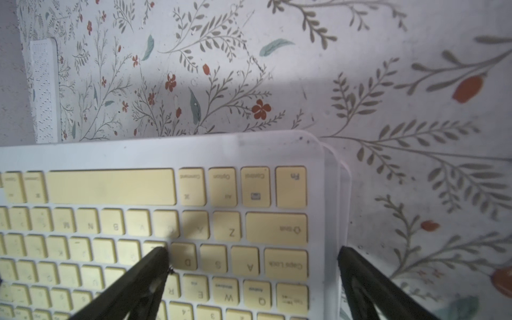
Q1. Which way, and how far, should the hand shift sideways to be centered on the yellow keypad @ (192, 192) in m?
A1. left 0.032 m

Q2. Please report the up or down distance, in the wrist camera image, between the gripper's pointing line and the yellow keypad @ (192, 192). (in m)
A2. up 0.032 m

